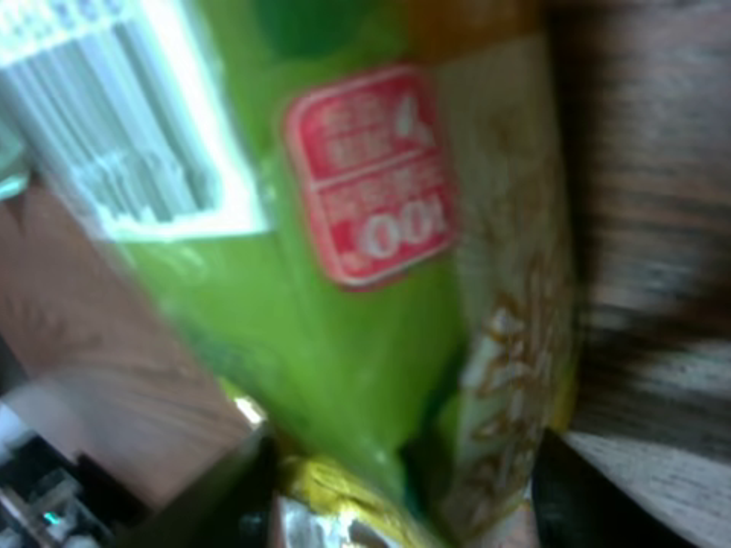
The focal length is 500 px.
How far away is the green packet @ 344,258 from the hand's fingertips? 5.5 cm
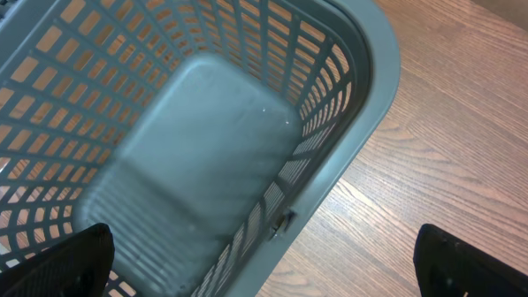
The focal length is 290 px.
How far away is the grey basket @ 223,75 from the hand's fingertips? 40.7 cm
